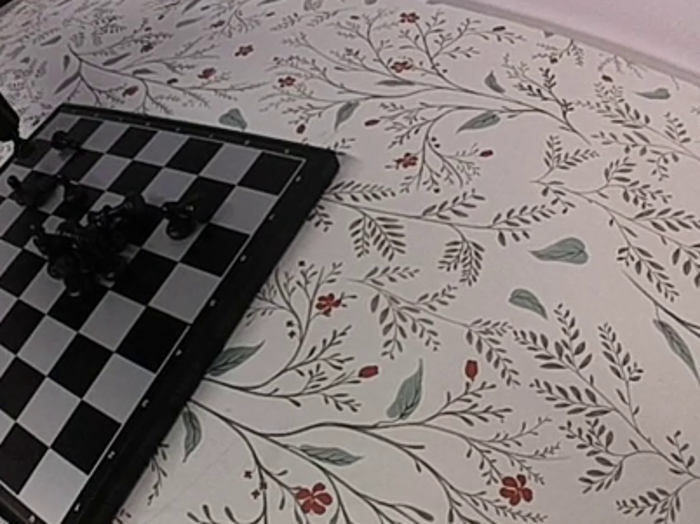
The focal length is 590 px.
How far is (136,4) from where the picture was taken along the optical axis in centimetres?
61.4

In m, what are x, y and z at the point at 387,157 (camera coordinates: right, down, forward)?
(0.024, -0.067, 0.379)

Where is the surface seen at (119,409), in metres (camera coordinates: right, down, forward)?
(-0.116, 0.075, 0.278)

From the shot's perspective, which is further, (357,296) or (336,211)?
(336,211)

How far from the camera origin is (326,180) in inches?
14.27

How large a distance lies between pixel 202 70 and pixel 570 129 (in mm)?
308

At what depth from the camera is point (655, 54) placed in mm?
423

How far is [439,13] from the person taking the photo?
1.573 feet

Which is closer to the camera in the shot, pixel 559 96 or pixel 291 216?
pixel 291 216

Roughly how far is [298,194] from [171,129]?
129 millimetres

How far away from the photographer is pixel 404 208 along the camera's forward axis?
35.1cm

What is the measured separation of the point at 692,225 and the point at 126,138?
1.275 feet

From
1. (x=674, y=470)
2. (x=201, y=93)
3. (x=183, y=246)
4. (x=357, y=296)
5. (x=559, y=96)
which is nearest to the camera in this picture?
(x=674, y=470)

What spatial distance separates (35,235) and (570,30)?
1.469 ft

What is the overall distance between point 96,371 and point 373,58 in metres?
0.31

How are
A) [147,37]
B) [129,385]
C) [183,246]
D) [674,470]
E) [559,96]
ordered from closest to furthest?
[674,470] < [129,385] < [183,246] < [559,96] < [147,37]

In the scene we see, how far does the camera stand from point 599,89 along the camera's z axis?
389mm

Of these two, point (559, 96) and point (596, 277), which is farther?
point (559, 96)

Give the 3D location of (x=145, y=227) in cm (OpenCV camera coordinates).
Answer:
(-12.7, -2.2, 35.4)

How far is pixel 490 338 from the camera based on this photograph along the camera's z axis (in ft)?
0.95

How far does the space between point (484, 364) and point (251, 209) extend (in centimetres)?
16.2

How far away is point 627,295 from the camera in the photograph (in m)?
0.29

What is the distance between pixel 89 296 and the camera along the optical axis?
0.33 meters
